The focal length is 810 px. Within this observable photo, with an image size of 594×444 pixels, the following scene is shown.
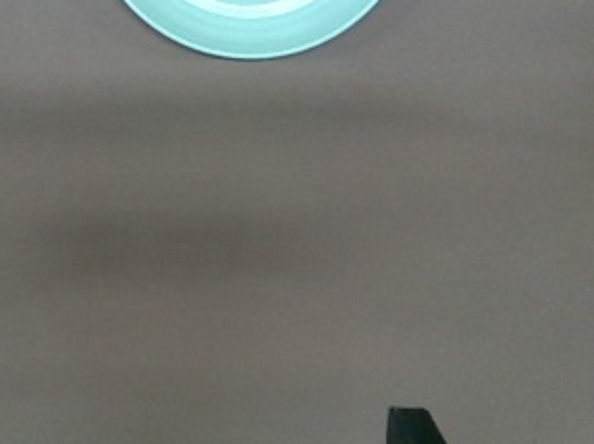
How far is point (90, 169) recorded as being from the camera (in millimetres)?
515

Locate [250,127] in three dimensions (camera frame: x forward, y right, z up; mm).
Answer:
(519, -31, 61)

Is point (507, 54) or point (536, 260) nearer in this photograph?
point (507, 54)

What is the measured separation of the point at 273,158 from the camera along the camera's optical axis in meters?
0.528

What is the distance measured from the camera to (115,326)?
1.822ft

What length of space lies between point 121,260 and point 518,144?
27.3 centimetres

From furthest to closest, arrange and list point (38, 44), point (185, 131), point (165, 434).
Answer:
point (165, 434) > point (185, 131) > point (38, 44)

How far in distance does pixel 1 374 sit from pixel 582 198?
0.415 meters

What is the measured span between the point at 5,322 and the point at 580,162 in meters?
0.401

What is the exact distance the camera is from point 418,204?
1.807 ft

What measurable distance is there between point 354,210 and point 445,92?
9.7 centimetres

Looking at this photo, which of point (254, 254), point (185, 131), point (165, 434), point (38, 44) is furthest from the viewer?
point (165, 434)

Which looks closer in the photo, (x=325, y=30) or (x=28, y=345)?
(x=325, y=30)

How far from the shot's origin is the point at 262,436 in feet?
1.959

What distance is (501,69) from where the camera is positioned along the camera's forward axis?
0.526m

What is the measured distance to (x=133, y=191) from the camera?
0.524m

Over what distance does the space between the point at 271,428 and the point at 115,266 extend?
0.164m

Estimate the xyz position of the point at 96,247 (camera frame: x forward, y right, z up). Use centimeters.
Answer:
(53.4, -13.4, -1.7)

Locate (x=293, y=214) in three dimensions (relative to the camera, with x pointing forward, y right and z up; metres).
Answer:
(0.543, -0.003, 0.006)

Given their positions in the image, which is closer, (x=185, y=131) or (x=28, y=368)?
(x=185, y=131)

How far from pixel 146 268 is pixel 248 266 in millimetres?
69

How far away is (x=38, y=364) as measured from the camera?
558mm

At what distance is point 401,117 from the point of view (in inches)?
20.83
